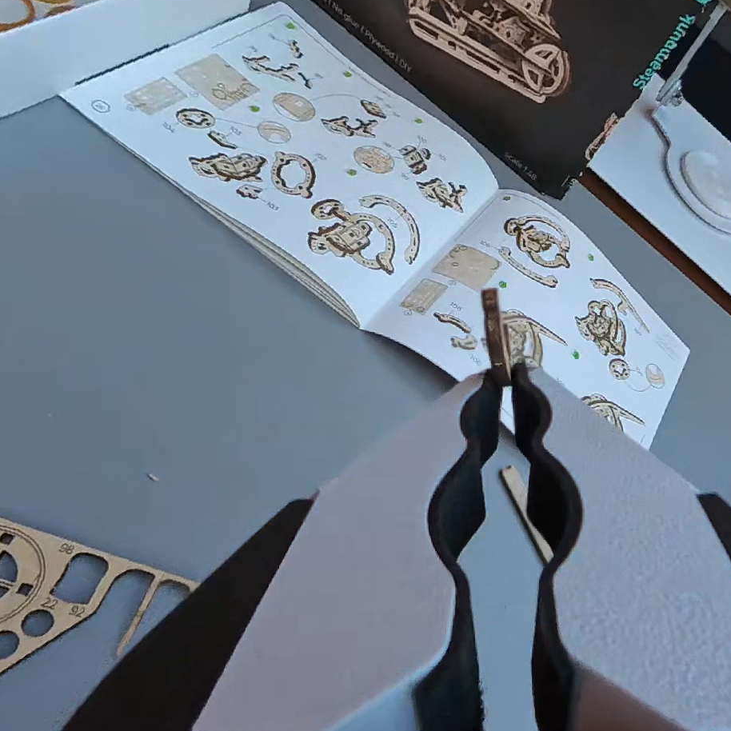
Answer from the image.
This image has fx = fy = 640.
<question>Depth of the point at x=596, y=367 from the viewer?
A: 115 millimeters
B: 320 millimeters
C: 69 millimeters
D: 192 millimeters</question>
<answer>B</answer>
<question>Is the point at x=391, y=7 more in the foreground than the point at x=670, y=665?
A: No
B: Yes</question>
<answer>A</answer>
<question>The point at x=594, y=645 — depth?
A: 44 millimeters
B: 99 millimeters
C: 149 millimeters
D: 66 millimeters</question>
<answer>D</answer>
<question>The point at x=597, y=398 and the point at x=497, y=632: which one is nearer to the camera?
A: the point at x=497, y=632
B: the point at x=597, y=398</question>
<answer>A</answer>
